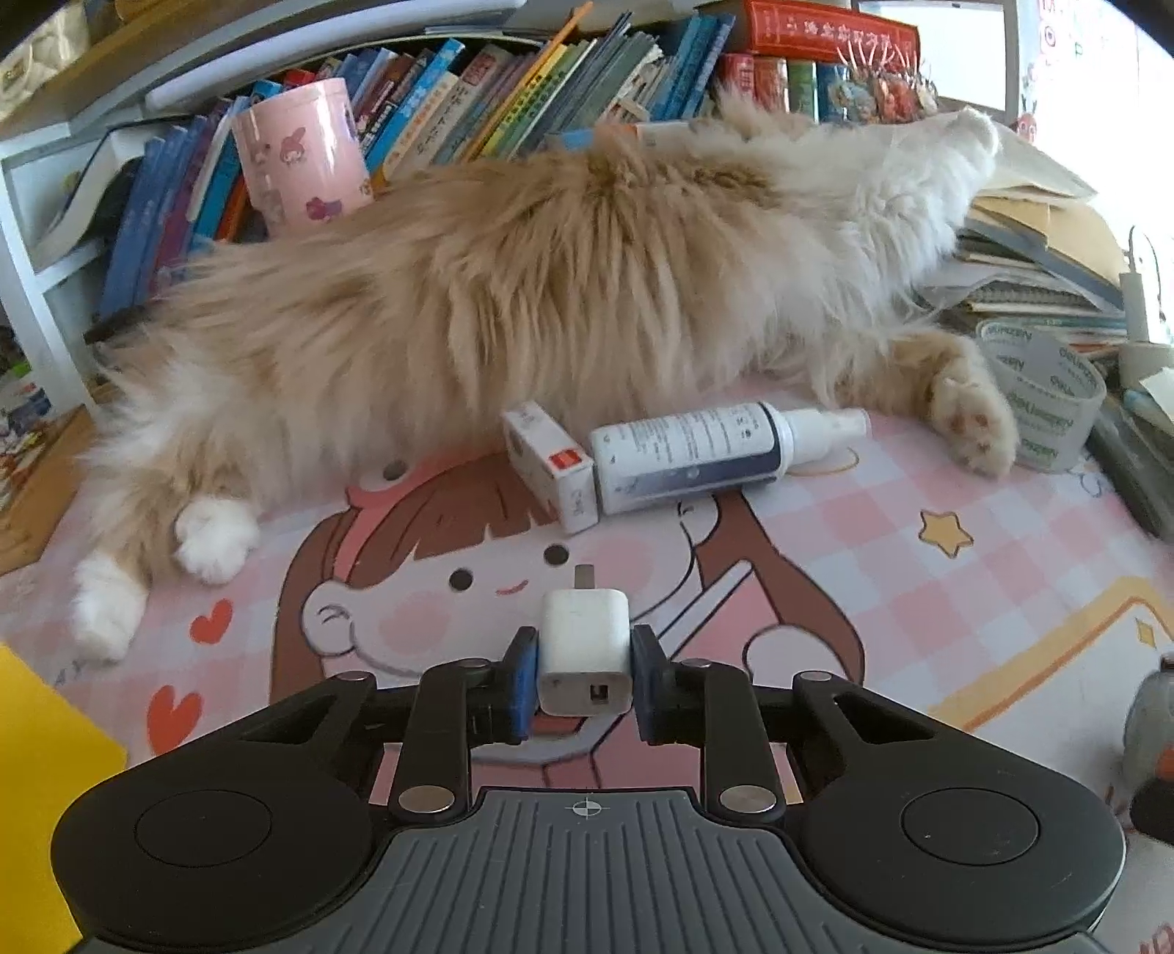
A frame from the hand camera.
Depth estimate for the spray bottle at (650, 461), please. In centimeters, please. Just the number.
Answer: 19.3
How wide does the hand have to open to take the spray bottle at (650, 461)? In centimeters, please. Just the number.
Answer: 2.9
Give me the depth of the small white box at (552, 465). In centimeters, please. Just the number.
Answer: 19.3
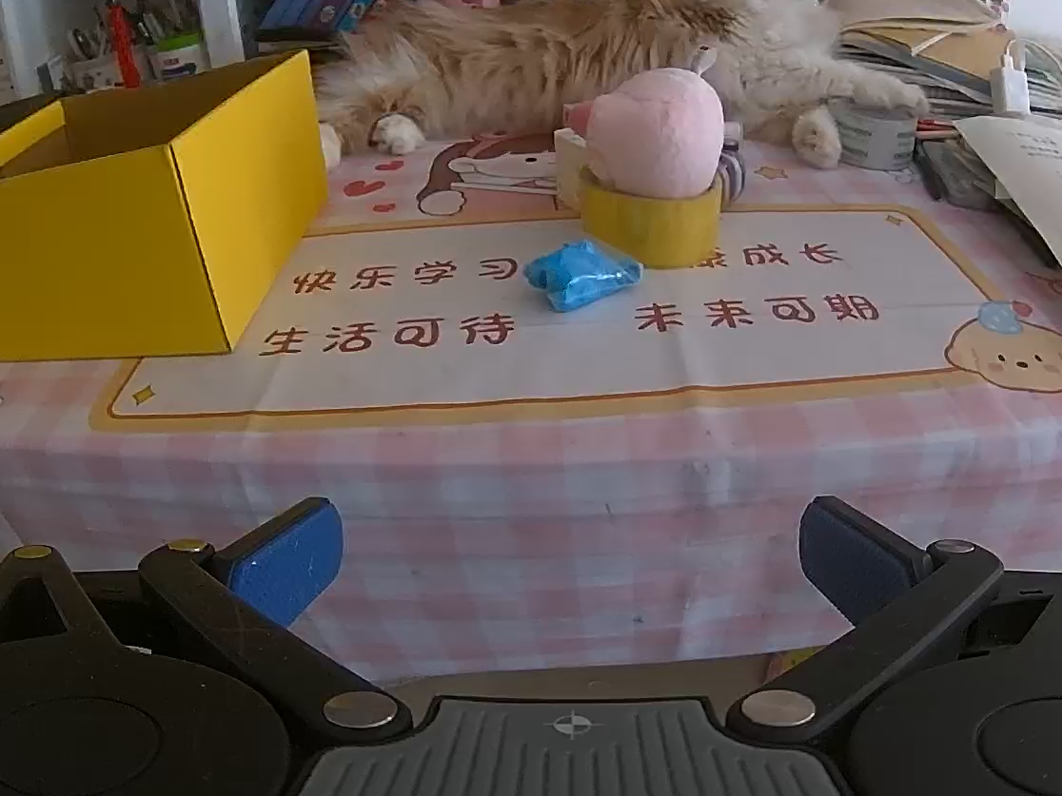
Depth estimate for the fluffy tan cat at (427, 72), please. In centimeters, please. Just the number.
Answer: 59.3
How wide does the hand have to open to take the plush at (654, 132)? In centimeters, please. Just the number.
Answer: 8.0
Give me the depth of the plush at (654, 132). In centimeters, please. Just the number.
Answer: 36.0
